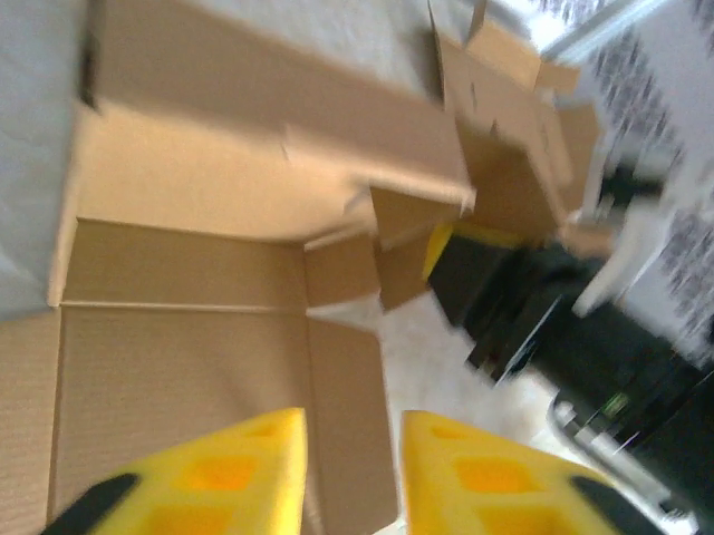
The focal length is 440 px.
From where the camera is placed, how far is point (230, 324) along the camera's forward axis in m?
0.27

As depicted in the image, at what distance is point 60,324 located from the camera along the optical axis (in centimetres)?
21.7

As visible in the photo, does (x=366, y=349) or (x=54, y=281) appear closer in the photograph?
(x=54, y=281)

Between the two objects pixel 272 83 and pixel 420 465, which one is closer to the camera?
pixel 420 465

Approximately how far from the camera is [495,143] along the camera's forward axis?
0.23 metres

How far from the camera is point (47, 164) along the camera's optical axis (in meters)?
0.23

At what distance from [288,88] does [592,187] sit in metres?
0.14

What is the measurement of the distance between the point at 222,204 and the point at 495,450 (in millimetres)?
209

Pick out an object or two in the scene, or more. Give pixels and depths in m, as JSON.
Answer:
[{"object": "paper box", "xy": [190, 367], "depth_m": 0.247}]

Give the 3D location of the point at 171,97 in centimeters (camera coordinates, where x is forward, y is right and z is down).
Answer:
(11.7, -4.8, -4.7)

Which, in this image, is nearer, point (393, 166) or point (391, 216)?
point (393, 166)

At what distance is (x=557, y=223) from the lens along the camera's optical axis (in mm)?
226

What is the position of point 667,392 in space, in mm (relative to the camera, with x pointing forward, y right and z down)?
(181, 133, 51)

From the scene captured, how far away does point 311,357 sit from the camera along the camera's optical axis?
29.3 cm

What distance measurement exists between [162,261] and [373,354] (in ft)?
0.52

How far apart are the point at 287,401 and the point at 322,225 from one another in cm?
11.6

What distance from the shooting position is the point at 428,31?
506 millimetres

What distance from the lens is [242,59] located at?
137 millimetres
